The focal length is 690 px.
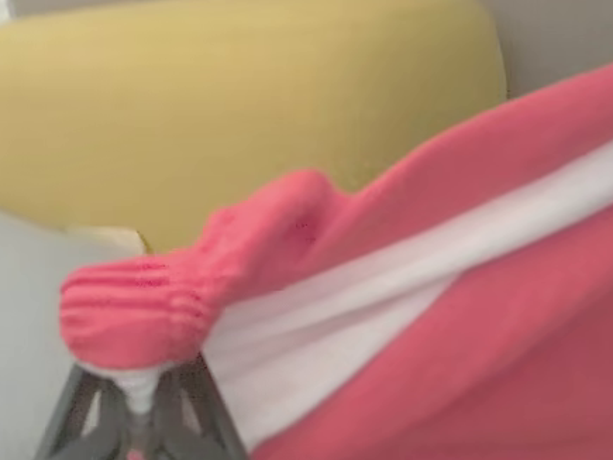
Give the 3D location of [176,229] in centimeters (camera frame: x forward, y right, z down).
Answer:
(99.2, -18.5, -0.2)

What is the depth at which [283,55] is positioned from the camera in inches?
31.69

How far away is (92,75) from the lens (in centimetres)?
105.5

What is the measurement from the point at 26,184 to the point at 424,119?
83.1 cm

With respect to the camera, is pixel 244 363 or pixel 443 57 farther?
pixel 443 57

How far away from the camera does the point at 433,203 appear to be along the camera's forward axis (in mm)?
122

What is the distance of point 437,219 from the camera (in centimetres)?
12.3

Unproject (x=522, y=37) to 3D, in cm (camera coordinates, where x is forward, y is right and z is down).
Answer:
(94.1, 25.4, -23.2)

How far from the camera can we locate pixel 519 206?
0.418ft

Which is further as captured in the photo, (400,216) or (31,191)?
(31,191)

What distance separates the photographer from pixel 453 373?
0.125 m

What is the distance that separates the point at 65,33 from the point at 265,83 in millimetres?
524

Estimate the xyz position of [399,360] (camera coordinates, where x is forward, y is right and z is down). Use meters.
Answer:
(0.121, 0.015, 0.022)

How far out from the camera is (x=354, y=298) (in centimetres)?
11.6

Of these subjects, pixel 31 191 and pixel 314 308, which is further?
pixel 31 191

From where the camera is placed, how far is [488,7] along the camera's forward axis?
37.54 inches

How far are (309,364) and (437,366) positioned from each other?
22mm

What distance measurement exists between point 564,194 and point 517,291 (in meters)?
0.018

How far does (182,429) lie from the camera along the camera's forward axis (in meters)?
0.081

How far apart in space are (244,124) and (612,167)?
73.3 centimetres

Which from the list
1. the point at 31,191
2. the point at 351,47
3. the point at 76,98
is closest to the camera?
the point at 351,47

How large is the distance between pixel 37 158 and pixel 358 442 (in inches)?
48.72

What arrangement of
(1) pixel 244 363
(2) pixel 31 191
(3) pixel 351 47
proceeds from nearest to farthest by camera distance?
(1) pixel 244 363 → (3) pixel 351 47 → (2) pixel 31 191
